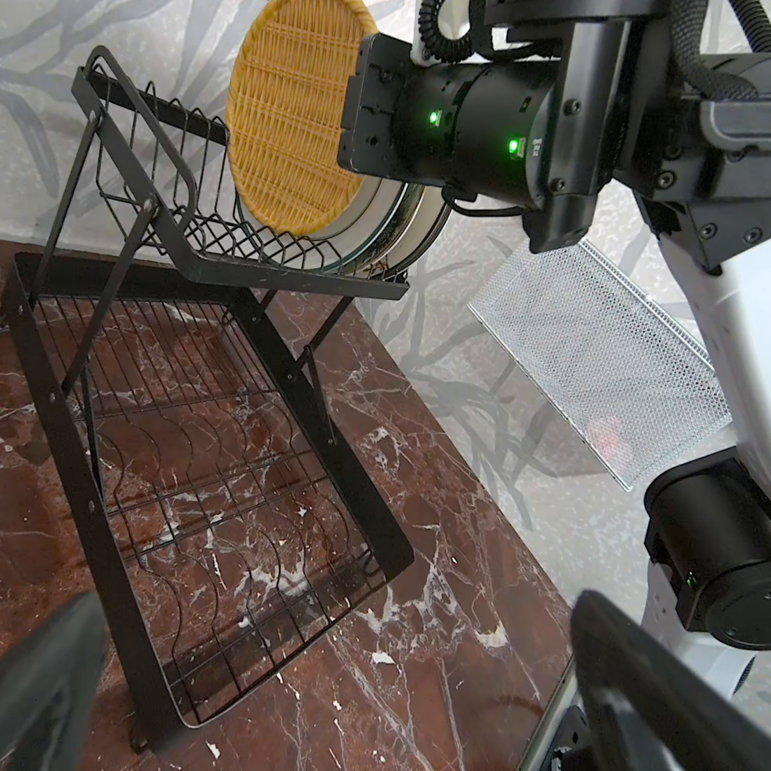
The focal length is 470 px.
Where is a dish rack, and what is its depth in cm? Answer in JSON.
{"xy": [240, 531], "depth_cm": 47.2}
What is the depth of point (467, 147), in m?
0.219
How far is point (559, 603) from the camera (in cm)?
72.1
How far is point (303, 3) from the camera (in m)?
0.376
